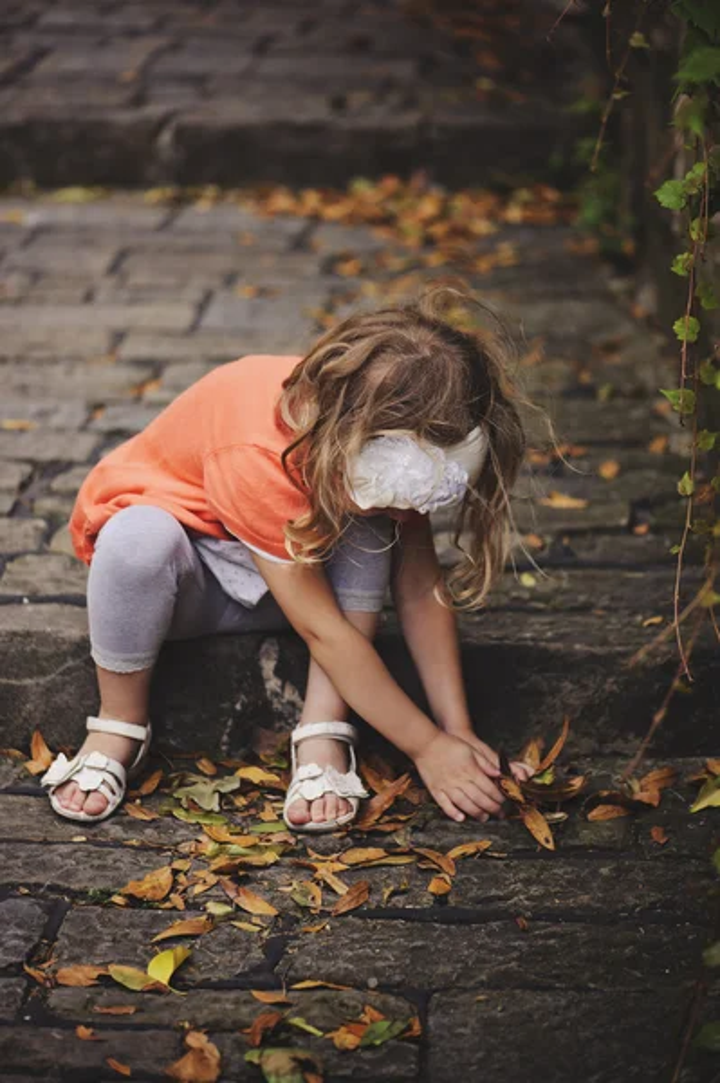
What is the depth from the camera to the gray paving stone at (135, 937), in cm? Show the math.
Edges: (58, 933), (262, 953)
Actual size across the view ≈ 32.0 cm
Apparent size = √((262 - 58)² + (953 - 933)²) = 205 px
Focal length ≈ 1360 px
Depth = focal length × actual size / apparent size = 1360 × 32.0 / 205 = 212.3 cm
